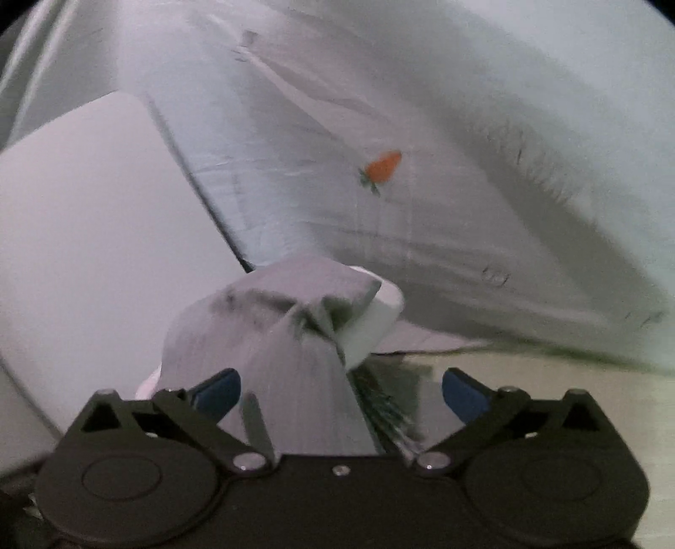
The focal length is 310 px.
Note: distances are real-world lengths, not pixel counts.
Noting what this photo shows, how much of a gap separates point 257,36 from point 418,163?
26.8 cm

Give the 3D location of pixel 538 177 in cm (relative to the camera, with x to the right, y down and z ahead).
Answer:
(17.3, -10.5, 22.2)

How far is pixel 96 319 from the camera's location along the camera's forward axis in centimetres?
33.1

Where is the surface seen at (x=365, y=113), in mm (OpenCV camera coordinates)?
(24, -196, 295)

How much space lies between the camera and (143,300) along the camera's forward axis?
37.6cm

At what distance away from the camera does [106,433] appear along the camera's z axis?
0.05 meters

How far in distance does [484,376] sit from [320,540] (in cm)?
40.4

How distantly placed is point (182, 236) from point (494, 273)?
423mm

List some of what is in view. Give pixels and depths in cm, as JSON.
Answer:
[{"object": "carrot-print sheet", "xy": [464, 148], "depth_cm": 25.7}]

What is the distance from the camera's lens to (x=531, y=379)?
13.56 inches

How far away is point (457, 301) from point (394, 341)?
0.13m

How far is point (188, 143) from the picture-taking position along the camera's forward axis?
413 millimetres

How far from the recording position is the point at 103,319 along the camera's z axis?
338 mm

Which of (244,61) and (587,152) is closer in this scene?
(587,152)

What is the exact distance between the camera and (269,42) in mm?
284

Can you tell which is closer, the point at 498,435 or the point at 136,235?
the point at 498,435

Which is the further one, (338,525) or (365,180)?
(365,180)

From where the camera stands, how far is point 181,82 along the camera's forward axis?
1.171 ft
